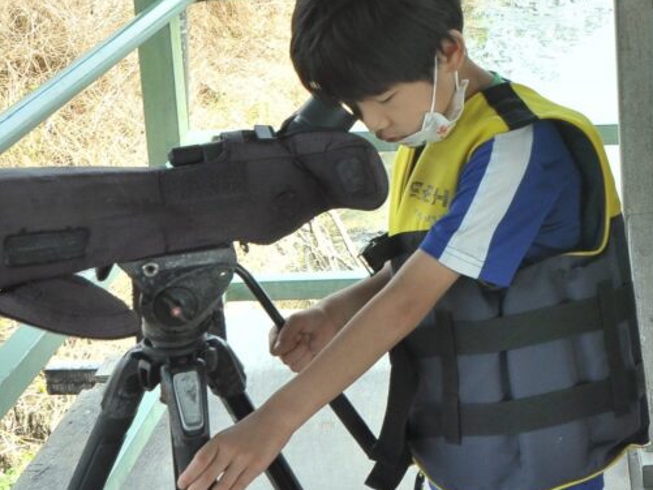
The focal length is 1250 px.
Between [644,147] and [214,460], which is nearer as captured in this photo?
[214,460]

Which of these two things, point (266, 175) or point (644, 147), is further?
point (644, 147)

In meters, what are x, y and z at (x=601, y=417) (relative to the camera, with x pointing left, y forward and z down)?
(-0.32, 1.46, 0.20)

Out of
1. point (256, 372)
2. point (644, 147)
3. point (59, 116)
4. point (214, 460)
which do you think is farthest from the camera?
point (59, 116)

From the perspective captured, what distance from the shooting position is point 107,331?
44.2 inches

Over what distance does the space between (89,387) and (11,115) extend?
4.53ft

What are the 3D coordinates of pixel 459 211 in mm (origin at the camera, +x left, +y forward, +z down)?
(-138, 1295, -34)

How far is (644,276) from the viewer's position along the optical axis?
7.61 ft

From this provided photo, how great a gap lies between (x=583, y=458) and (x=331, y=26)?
1.92 feet

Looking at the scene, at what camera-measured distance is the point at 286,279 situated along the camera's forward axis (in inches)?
113

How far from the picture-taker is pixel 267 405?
46.7 inches

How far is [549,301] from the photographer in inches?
55.0

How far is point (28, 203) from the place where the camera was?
41.5 inches

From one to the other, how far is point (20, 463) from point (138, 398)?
4015mm

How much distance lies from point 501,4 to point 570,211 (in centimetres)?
539

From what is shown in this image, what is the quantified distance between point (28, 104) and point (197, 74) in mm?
4760

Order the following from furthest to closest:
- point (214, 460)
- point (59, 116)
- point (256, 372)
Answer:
point (59, 116) → point (256, 372) → point (214, 460)

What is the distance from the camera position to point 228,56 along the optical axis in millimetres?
6479

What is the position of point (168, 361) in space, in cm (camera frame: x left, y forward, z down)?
(15, 120, 11)

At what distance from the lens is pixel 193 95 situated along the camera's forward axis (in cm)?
655

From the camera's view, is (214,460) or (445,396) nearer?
(214,460)

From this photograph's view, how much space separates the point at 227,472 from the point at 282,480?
0.65 feet

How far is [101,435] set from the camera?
1.23m
